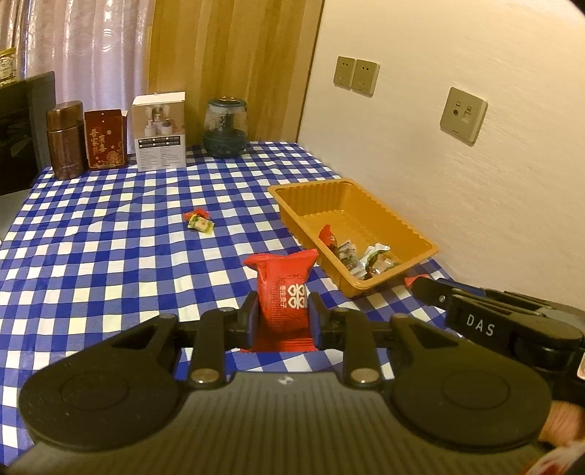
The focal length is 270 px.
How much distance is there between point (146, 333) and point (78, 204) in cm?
58.1

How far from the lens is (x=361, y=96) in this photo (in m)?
0.626

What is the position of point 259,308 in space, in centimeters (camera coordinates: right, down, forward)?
(-1.3, 4.2, 14.1)

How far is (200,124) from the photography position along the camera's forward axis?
75.9 centimetres

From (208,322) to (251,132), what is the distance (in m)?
0.844

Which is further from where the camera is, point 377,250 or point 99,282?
point 377,250

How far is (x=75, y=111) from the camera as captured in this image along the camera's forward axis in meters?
0.489

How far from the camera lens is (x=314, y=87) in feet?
2.624

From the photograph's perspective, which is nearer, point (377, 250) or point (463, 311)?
point (463, 311)

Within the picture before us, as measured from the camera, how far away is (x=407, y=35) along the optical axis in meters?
0.445

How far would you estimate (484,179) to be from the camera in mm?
382

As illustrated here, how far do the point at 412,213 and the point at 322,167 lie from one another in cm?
32.9

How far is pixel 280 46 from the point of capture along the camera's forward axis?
701mm

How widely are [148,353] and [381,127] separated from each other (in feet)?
2.150

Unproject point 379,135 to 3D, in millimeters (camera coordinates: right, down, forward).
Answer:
(228, -230, 600)

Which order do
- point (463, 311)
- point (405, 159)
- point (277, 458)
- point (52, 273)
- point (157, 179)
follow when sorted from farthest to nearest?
1. point (157, 179)
2. point (405, 159)
3. point (52, 273)
4. point (463, 311)
5. point (277, 458)

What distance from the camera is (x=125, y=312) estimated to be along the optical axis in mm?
314

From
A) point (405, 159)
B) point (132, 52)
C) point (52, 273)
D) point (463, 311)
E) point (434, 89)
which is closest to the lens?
point (463, 311)

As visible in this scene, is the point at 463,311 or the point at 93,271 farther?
the point at 93,271

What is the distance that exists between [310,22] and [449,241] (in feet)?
2.484

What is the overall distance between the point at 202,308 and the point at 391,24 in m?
0.710

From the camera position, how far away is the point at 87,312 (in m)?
0.293

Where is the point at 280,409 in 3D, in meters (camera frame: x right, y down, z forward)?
(-0.001, 0.038, 0.049)
